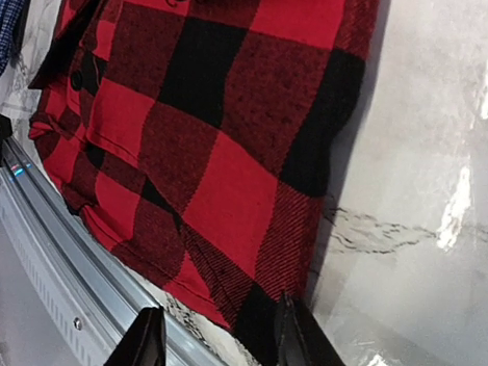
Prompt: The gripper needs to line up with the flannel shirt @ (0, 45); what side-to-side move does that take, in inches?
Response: Probably 9 inches to the left.

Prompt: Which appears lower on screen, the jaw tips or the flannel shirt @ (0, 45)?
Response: In the photo, the jaw tips appear lower than the flannel shirt @ (0, 45).

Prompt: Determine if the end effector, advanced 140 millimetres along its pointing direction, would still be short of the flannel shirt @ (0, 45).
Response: Yes.

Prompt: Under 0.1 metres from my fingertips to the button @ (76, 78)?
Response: No.

